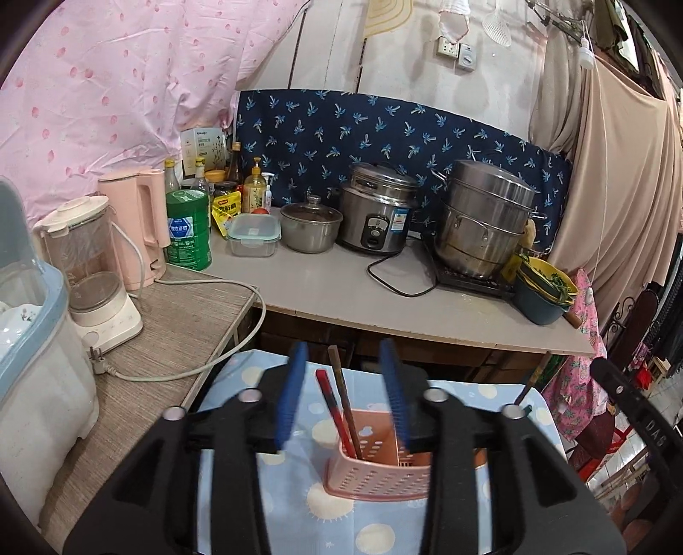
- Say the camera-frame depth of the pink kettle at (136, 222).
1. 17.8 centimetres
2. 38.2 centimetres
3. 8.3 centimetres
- 2
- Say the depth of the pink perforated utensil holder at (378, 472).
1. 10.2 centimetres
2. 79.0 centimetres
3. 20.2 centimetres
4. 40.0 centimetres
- 3
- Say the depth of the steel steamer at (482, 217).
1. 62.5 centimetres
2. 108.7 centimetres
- 1
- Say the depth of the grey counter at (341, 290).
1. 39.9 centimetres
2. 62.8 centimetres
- 2
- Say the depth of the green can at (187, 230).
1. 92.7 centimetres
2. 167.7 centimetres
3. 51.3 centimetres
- 3
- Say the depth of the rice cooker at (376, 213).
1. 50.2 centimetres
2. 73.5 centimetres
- 2
